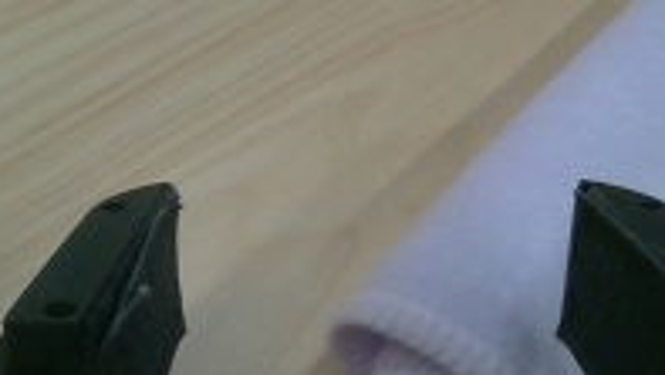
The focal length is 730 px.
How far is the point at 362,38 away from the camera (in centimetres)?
17.6

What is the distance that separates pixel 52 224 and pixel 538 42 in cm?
12.8

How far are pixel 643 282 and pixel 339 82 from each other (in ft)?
0.313

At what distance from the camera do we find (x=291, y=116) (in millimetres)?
158

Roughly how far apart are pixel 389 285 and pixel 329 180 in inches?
1.80

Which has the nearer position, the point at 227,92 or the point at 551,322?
the point at 551,322

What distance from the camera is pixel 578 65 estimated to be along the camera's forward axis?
174 millimetres

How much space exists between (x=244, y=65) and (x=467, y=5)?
6.5cm

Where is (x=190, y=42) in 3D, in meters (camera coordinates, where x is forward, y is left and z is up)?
(0.161, 0.032, 0.032)

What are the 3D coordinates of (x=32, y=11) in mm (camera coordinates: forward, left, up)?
(154, 65, 38)

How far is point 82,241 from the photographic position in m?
0.081

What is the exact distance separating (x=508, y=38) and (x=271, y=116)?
7.0 centimetres

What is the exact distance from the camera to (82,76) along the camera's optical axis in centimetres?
14.9

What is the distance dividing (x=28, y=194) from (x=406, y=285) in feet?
0.237

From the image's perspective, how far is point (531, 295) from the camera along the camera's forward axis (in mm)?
113

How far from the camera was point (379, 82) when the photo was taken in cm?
17.0

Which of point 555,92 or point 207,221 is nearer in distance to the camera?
point 207,221

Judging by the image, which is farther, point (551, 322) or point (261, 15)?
point (261, 15)

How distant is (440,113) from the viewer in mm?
170

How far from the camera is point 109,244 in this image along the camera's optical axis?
0.080 metres

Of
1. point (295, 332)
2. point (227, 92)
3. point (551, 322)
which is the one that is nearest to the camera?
point (551, 322)

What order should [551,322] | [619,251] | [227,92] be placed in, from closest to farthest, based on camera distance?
[619,251] < [551,322] < [227,92]

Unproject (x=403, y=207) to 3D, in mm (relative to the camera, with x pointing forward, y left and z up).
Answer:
(154, -15, -4)
